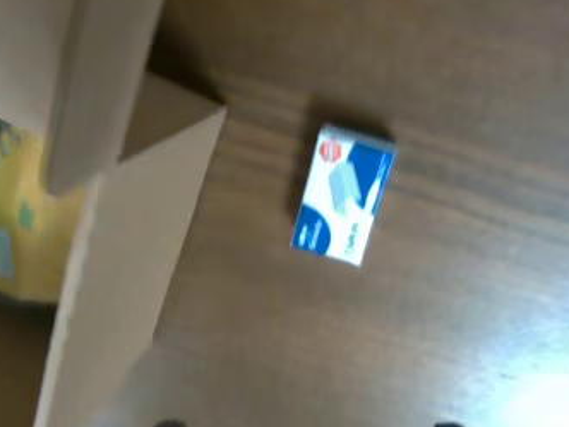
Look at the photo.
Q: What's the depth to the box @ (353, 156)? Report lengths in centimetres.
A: 21.9 cm
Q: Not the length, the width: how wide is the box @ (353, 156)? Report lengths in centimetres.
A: 3.0 cm
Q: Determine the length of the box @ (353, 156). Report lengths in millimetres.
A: 53 mm
